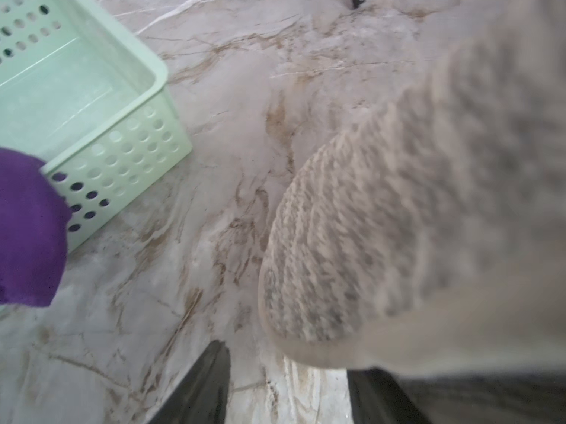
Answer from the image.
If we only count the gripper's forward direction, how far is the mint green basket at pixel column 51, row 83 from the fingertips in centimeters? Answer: 25.4 cm.
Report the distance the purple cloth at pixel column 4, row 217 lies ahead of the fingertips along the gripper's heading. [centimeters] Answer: 6.1 cm.
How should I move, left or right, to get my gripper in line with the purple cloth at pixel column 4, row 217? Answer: Left.
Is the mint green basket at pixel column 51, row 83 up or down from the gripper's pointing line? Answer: Up.
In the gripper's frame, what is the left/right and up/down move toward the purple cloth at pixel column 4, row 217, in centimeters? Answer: Left by 16.1 cm / up by 2.0 cm.
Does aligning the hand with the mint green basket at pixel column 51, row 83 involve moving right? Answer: No.
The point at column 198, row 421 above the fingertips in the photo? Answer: No.
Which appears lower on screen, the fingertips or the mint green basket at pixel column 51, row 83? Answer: The fingertips.
